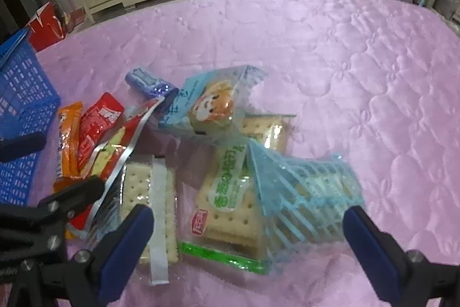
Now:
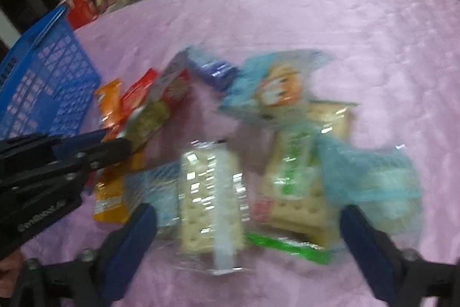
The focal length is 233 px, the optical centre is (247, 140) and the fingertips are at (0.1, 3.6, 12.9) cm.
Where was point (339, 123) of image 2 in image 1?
[275, 135]
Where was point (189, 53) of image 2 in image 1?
[137, 74]
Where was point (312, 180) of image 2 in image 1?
[245, 191]
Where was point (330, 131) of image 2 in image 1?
[266, 143]
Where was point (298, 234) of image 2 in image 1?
[233, 245]
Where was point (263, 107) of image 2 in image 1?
[197, 124]
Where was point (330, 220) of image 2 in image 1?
[264, 229]
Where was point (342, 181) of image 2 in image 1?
[275, 191]
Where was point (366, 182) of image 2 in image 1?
[300, 191]
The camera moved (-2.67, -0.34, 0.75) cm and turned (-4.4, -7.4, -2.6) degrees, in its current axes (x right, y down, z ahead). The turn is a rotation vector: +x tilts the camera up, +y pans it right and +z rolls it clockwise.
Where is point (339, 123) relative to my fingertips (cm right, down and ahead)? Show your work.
Match in image 1: (275, 135)
Lens distortion: too large to triangulate
Estimated depth ≈ 17.5 cm
Right of the camera ≈ 7.3 cm
Down from the camera ≈ -1.3 cm
From the fingertips = (right, down, depth) − fingertips = (7.3, -1.3, 17.5) − (0.1, 3.6, 12.9) = (7.2, -4.9, 4.6) cm
Between the fingers? no
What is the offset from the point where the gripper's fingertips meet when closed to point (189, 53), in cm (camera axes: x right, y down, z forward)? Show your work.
Match in image 1: (137, 74)
Lens distortion: too large to triangulate
Estimated depth ≈ 24.0 cm
Right of the camera ≈ -6.5 cm
Down from the camera ≈ -9.7 cm
From the fingertips = (right, down, depth) − fingertips = (-6.5, -9.7, 24.0) − (0.1, 3.6, 12.9) = (-6.6, -13.3, 11.1) cm
Between the fingers? no
